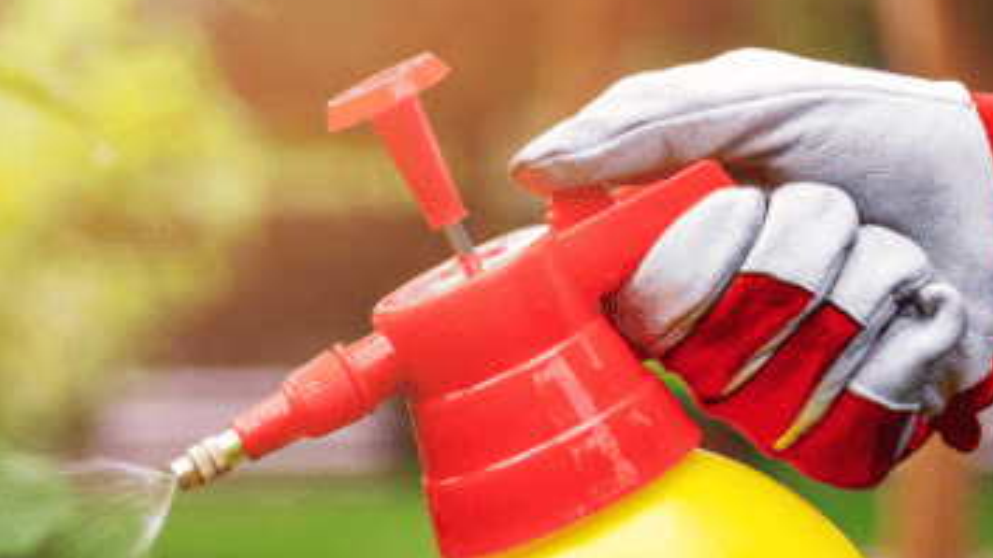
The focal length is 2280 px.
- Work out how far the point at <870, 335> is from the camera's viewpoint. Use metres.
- 0.626 m
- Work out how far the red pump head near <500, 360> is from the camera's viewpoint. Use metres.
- 0.614 m
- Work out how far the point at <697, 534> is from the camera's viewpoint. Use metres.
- 0.602 m
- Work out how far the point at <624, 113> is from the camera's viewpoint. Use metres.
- 0.619 m
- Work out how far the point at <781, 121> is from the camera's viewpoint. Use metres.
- 0.632 m
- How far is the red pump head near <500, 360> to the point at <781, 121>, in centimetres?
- 10.6 cm
